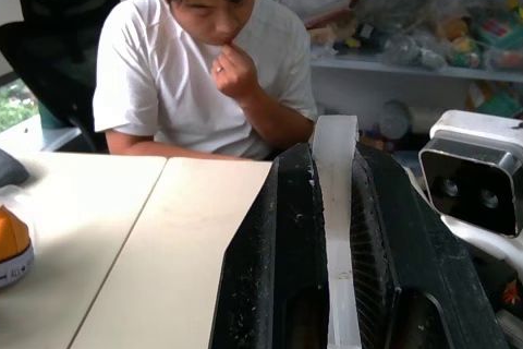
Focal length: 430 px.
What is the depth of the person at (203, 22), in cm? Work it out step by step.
Real size ≈ 41.4 cm
Endpoints: (107, 19), (304, 27)
Size in the image = √((304 - 107)² + (27 - 19)²) = 197 px
Depth = focal length · real size / size in the image = 430 · 41.4 / 197 = 90.4 cm
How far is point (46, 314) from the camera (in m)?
0.38
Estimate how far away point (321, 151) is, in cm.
9.6
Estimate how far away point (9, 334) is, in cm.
36.3
